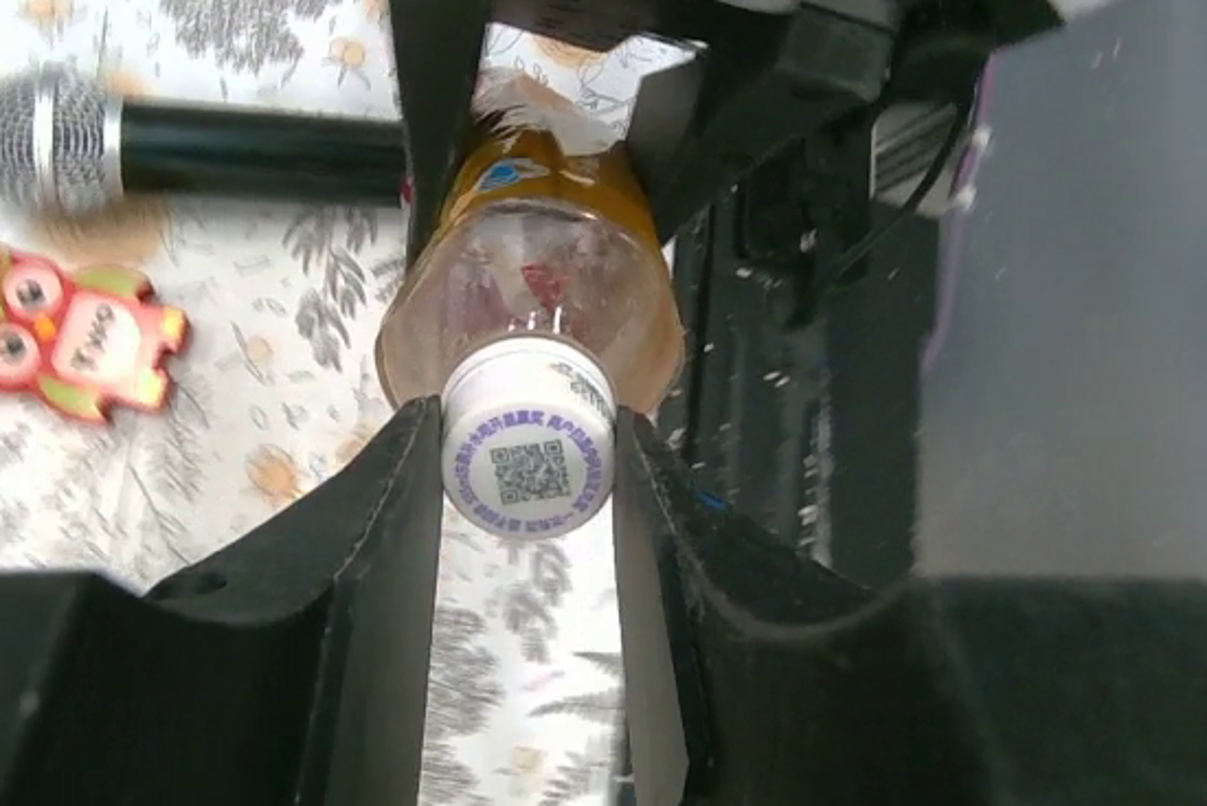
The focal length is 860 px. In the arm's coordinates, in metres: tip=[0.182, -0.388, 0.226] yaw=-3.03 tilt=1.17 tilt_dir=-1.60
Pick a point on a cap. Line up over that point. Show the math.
Cap: pixel (527, 403)
Spot straight below the gripper: (530, 426)
Error right in the picture ≈ -0.006 m
Error up in the picture ≈ 0.002 m
Picture right, in the arm's axes = (cos(yaw), sin(yaw)) = (cos(-3.03), sin(-3.03)) = (-0.994, -0.111)
Picture up, in the arm's axes = (-sin(yaw), cos(yaw)) = (0.111, -0.994)
Move = error right * picture right + error up * picture up = -0.006 * (-0.994, -0.111) + 0.002 * (0.111, -0.994) = (0.006, -0.001) m
New position = tip + move = (0.182, -0.388) + (0.006, -0.001) = (0.188, -0.389) m
Distance to move = sqrt(0.006^2 + (-0.001)^2) = 0.006 m
Lined up before the move (within 0.02 m)? 0.006 < 0.02, so yes
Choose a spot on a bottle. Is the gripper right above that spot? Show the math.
Bottle: pixel (534, 315)
Spot straight below the gripper: (530, 426)
Error right in the picture ≈ 0.001 m
Error up in the picture ≈ 0.021 m
Picture right, in the arm's axes = (cos(yaw), sin(yaw)) = (cos(-3.03), sin(-3.03)) = (-0.994, -0.111)
Picture up, in the arm's axes = (-sin(yaw), cos(yaw)) = (0.111, -0.994)
Move = error right * picture right + error up * picture up = 0.001 * (-0.994, -0.111) + 0.021 * (0.111, -0.994) = (0.001, -0.021) m
New position = tip + move = (0.182, -0.388) + (0.001, -0.021) = (0.183, -0.409) m
Distance to move = sqrt(0.001^2 + (-0.021)^2) = 0.021 m
Lined up (within 0.02 m)? 0.021 >= 0.02, so no
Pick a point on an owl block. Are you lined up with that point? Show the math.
Owl block: pixel (80, 337)
Spot straight below the gripper: (530, 426)
Error right in the picture ≈ -0.106 m
Error up in the picture ≈ 0.050 m
Picture right, in the arm's axes = (cos(yaw), sin(yaw)) = (cos(-3.03), sin(-3.03)) = (-0.994, -0.111)
Picture up, in the arm's axes = (-sin(yaw), cos(yaw)) = (0.111, -0.994)
Move = error right * picture right + error up * picture up = -0.106 * (-0.994, -0.111) + 0.050 * (0.111, -0.994) = (0.111, -0.038) m
New position = tip + move = (0.182, -0.388) + (0.111, -0.038) = (0.293, -0.426) m
Distance to move = sqrt(0.111^2 + (-0.038)^2) = 0.117 m
Lined up (within 0.02 m)? 0.117 >= 0.02, so no
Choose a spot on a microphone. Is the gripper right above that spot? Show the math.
Microphone: pixel (60, 143)
Spot straight below the gripper: (530, 426)
Error right in the picture ≈ -0.115 m
Error up in the picture ≈ 0.106 m
Picture right, in the arm's axes = (cos(yaw), sin(yaw)) = (cos(-3.03), sin(-3.03)) = (-0.994, -0.111)
Picture up, in the arm's axes = (-sin(yaw), cos(yaw)) = (0.111, -0.994)
Move = error right * picture right + error up * picture up = -0.115 * (-0.994, -0.111) + 0.106 * (0.111, -0.994) = (0.126, -0.093) m
New position = tip + move = (0.182, -0.388) + (0.126, -0.093) = (0.308, -0.481) m
Distance to move = sqrt(0.126^2 + (-0.093)^2) = 0.157 m
Lined up (within 0.02 m)? 0.157 >= 0.02, so no
